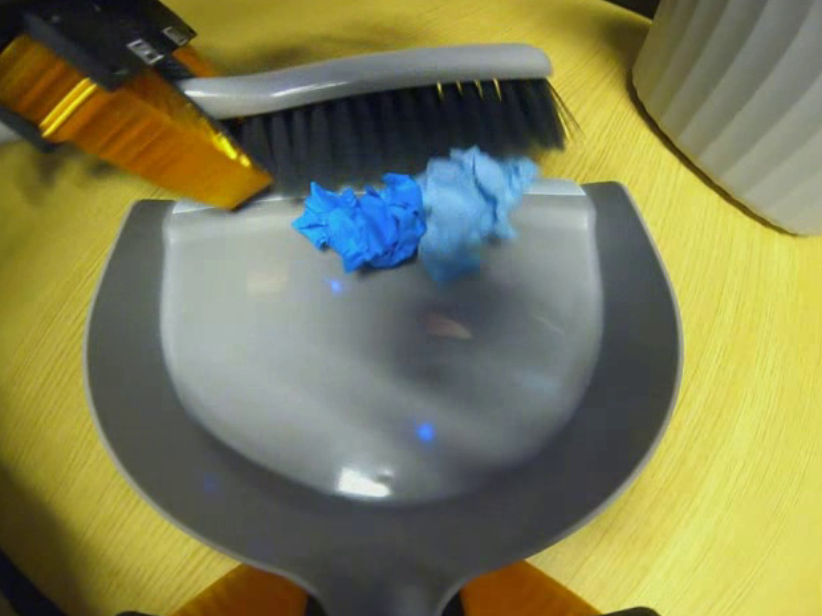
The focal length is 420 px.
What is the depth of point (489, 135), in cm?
16.1
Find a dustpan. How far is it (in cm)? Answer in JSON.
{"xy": [375, 388], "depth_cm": 16.7}
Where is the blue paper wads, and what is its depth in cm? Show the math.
Location: (409, 219)
Opposite edges: (298, 233), (425, 217)
Apparent size = √((425 - 298)² + (233 - 217)²) = 128 px
Actual size ≈ 5.4 cm
Depth = focal length · actual size / apparent size = 420 · 5.4 / 128 = 17.7 cm
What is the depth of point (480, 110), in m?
0.15
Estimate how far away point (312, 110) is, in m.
0.15
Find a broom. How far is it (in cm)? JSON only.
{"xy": [387, 101], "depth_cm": 15.0}
